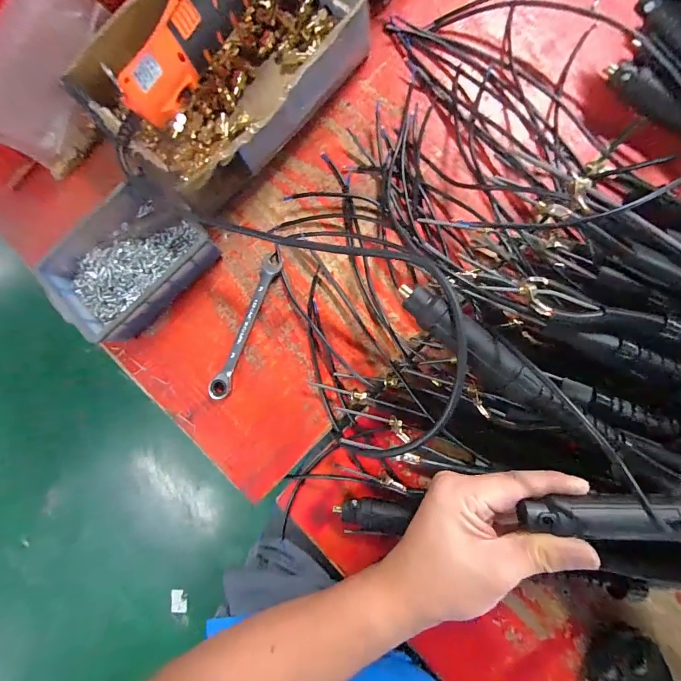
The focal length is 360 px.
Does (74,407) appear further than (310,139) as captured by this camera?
Yes

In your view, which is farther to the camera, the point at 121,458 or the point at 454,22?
the point at 121,458

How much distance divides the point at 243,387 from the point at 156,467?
0.997 metres

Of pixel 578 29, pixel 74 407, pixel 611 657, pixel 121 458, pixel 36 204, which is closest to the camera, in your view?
pixel 611 657

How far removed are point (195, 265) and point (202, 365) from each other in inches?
3.93

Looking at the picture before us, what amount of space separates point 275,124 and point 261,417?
0.904ft

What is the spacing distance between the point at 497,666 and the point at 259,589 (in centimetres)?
25.2

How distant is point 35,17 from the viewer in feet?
1.010

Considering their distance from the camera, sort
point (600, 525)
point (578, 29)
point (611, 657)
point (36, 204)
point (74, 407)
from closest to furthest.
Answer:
point (600, 525) < point (611, 657) < point (578, 29) < point (36, 204) < point (74, 407)

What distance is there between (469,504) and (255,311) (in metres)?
0.251

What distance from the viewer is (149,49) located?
0.302m

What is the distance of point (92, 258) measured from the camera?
1.142ft

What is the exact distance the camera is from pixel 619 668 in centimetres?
30.9

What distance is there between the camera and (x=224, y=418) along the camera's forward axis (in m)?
0.358

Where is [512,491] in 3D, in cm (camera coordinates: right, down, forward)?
(11.6, 10.2, 24.2)

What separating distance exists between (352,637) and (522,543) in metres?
0.138

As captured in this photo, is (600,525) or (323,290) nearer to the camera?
(600,525)

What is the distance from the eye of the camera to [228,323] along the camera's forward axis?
36.6 cm

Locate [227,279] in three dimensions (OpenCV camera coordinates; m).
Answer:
(-0.116, -0.063, 0.370)

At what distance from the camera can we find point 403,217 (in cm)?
35.1

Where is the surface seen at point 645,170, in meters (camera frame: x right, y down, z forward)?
(0.287, -0.160, 0.338)

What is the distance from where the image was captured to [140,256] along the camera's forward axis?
0.352m

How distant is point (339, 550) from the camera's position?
0.356 m
